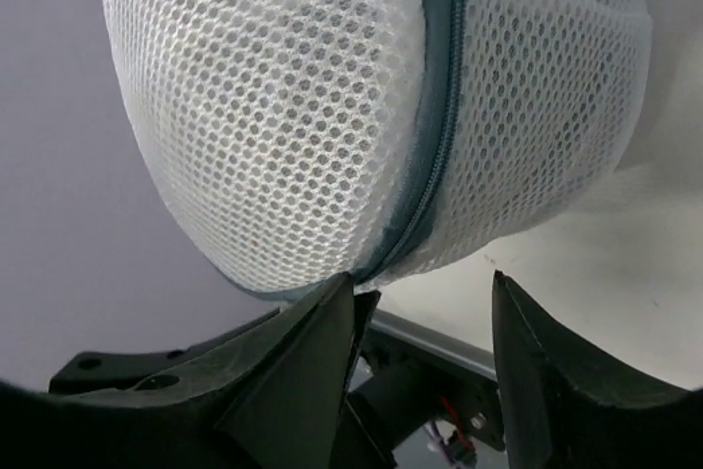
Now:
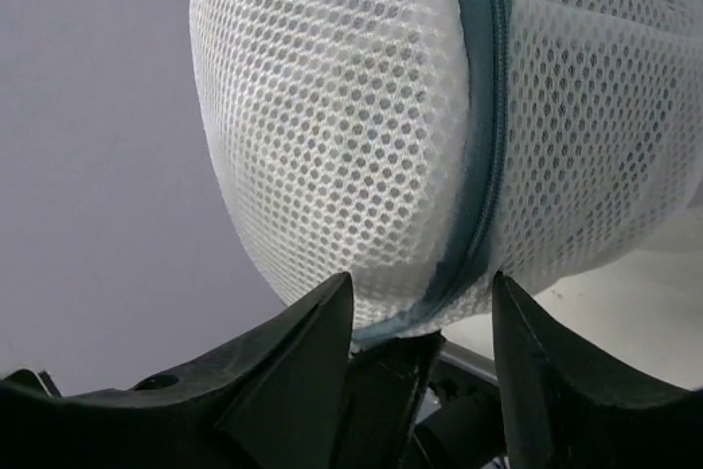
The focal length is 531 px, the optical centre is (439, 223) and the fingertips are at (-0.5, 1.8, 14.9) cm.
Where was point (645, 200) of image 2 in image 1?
[576, 168]
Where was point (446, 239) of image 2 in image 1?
[394, 203]
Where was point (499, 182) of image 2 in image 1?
[449, 146]
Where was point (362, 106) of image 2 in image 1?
[310, 61]
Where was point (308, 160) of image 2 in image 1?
[247, 114]
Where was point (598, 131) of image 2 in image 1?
[541, 100]
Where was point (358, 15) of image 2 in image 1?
out of view
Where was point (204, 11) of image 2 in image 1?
out of view
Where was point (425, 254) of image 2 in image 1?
[371, 216]
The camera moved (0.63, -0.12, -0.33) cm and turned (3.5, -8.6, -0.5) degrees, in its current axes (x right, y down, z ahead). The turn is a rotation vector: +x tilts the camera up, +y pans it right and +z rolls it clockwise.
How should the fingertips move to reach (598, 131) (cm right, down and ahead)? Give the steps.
Match in image 1: (541, 100)
Lens distortion: small
Corrected for the turn = (541, 100) rotated by (-3.5, 8.6, 0.5) degrees = (626, 131)
Parallax in x = 626 − 598 = 28 px
Pixels from centre = 626 − 439 = 187 px
Depth = (focal length × move right − pixels from centre × move ahead) / parallax = (531 × 0.63 − 187 × (-0.33)) / 28 = (334.53 − (-61.71)) / 28 = 396.24 / 28 = 14.2 cm
Right of the camera = (x − centre x) × depth / focal length = (598 − 439) × 14.2 / 531 = 4.3 cm
Down from the camera = (y − centre y) × depth / focal length = (131 − 223) × 14.2 / 531 = -2.5 cm
Offset = (right, down, depth) − fingertips = (4.3, -2.5, 14.2) − (-0.5, 1.8, 14.9) = (4.8, -4.3, -0.7) cm
Would closing now pinch that exact spot? no
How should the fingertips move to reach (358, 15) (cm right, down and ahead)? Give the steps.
Match in image 1: out of view, so can't triangulate
Depth by eye ≈ 13.0 cm
Right of the camera = (x − centre x) × depth / focal length = (358 − 439) × 13.0 / 531 = -2.0 cm
Down from the camera = (y − centre y) × depth / focal length = (15 − 223) × 13.0 / 531 = -5.1 cm
Offset = (right, down, depth) − fingertips = (-2.0, -5.1, 13.0) − (-0.5, 1.8, 14.9) = (-1.5, -6.9, -1.9) cm
Would closing now pinch that exact spot? no
